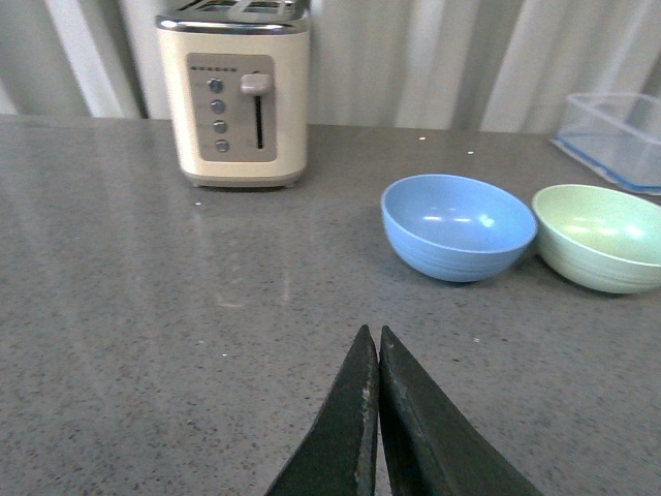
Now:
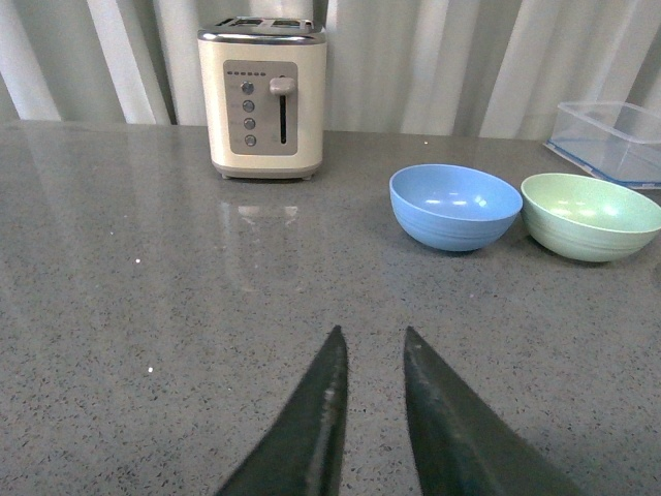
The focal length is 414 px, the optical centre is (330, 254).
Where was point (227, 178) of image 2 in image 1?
[199, 186]
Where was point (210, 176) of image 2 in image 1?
[180, 182]
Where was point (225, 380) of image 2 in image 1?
[178, 473]
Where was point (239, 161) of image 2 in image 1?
[210, 169]
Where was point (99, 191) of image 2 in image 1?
[50, 205]
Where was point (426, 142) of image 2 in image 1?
[422, 137]
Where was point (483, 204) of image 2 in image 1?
[490, 223]
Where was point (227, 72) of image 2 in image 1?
[191, 68]
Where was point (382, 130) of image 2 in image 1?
[374, 124]
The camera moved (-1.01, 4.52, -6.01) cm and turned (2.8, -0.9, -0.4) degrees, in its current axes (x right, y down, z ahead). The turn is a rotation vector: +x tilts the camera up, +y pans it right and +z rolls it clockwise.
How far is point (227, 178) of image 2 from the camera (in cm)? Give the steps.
Match in image 1: (199, 186)
Lens distortion: small
With the camera's turn undone = (199, 186) rotated by (-2.8, 0.9, 0.4) degrees = (207, 206)
Shift in y = 206 - 178 = 28 px
Pixels from centre = 206 - 254 = -48 px
Depth = (focal length × move down - pixels from centre × move ahead) / shift = (414 × 4.52 - (-48) × (-6.01)) / 28 = (1871.28 - 288.48) / 28 = 1582.8 / 28 = 56.5 cm
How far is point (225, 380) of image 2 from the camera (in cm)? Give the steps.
Match in image 1: (178, 473)
Lens distortion: small
With the camera's turn undone = (178, 473) rotated by (-2.8, 0.9, 0.4) degrees = (180, 497)
Shift in y = 497 - 380 = 117 px
Pixels from centre = 497 - 254 = 243 px
Depth = (focal length × move down - pixels from centre × move ahead) / shift = (414 × 4.52 - 243 × (-6.01)) / 117 = (1871.28 - (-1460.43)) / 117 = 3331.71 / 117 = 28.5 cm
